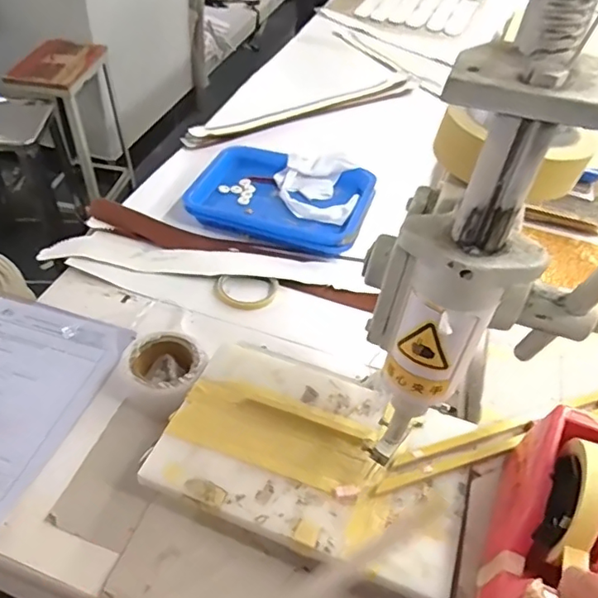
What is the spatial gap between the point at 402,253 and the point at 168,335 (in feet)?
1.172

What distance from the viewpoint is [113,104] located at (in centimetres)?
185.1

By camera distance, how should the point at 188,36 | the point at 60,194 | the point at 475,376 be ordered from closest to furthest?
the point at 475,376
the point at 60,194
the point at 188,36

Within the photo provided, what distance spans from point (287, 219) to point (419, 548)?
1.812ft

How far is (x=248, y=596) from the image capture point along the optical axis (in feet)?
1.551

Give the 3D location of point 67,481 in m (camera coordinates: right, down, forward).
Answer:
(-0.246, 0.193, 0.532)

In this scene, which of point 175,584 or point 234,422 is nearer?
point 175,584

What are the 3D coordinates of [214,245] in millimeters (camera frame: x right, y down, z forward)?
(-134, -80, 839)

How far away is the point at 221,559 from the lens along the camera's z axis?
49.5cm

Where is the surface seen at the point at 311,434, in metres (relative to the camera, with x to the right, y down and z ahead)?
(0.011, 0.141, 0.548)

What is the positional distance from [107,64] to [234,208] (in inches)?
46.44

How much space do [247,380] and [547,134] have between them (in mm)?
379

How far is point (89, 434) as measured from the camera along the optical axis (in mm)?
577

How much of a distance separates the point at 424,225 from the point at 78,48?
165.5 cm

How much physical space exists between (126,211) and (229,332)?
10.82 inches

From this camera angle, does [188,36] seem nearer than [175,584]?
No

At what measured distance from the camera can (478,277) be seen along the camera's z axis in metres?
0.340

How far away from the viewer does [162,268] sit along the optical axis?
0.795 m

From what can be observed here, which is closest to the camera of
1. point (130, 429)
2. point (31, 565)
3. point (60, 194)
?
point (31, 565)

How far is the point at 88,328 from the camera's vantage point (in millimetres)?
688

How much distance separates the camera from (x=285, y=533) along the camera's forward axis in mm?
470

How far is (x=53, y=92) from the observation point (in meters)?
1.525
